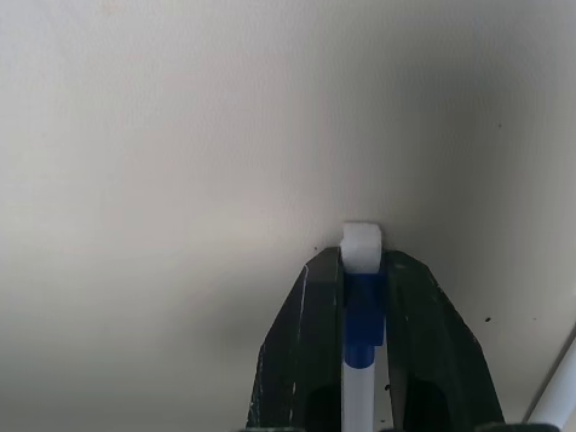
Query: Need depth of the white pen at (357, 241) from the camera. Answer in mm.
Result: 112 mm
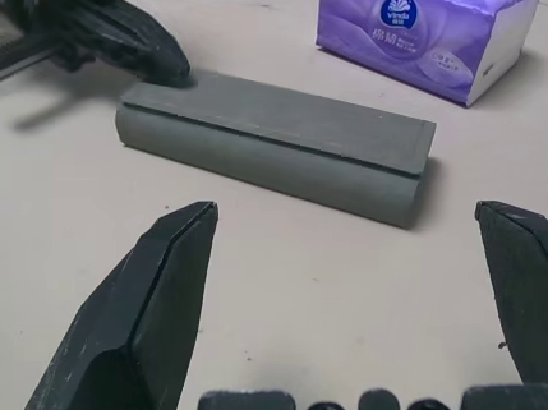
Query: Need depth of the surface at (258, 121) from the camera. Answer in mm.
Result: 242 mm
